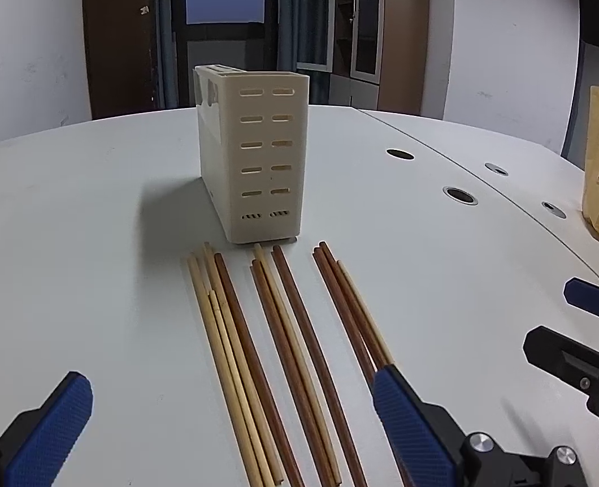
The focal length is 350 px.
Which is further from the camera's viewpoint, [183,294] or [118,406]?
[183,294]

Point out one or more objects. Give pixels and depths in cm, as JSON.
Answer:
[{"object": "cream slotted utensil holder", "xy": [251, 158], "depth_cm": 28.4}, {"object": "white table", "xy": [13, 267], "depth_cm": 26.5}]

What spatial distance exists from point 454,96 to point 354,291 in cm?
235.7

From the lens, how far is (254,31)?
2888mm

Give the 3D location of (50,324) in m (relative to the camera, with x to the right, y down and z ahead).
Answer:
(-0.191, 0.060, 0.213)

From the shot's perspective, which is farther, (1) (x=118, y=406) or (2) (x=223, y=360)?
(2) (x=223, y=360)

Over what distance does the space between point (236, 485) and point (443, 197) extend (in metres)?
0.488

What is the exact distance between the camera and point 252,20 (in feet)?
9.236

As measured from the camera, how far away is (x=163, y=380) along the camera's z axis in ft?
0.632

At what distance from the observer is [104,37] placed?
1708 millimetres

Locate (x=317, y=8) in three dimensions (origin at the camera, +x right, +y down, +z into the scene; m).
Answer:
(0.275, -2.158, 2.673)

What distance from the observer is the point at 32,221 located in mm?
345

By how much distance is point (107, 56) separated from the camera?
1.783 m

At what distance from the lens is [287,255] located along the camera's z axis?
12.85 inches

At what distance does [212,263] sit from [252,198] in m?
0.067

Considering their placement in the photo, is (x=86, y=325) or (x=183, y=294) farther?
(x=183, y=294)

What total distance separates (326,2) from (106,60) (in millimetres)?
1941

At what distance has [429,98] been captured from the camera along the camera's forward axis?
2.254 meters
